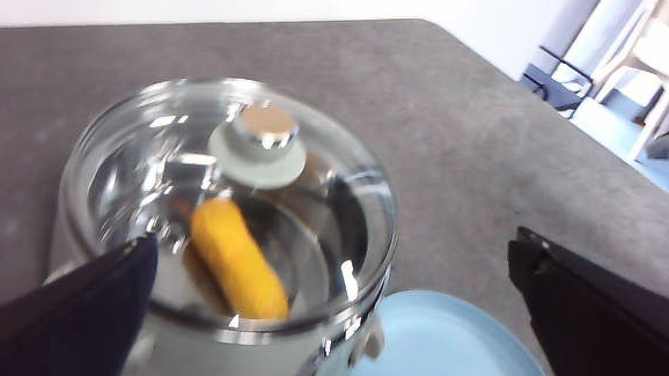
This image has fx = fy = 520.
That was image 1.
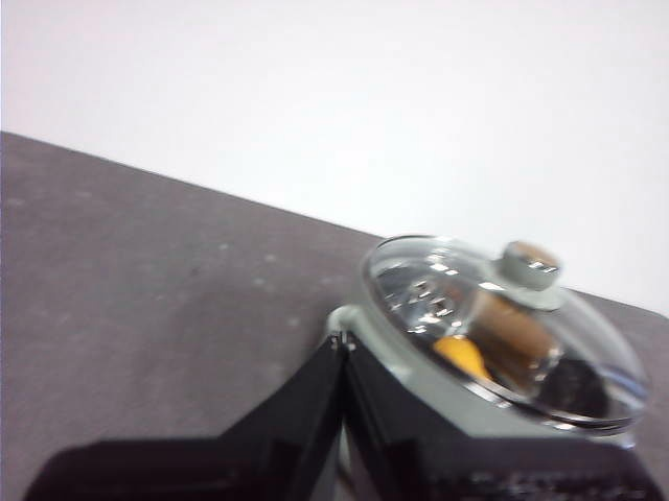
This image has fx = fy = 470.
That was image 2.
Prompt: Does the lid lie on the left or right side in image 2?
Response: right

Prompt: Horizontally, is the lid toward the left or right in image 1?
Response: left

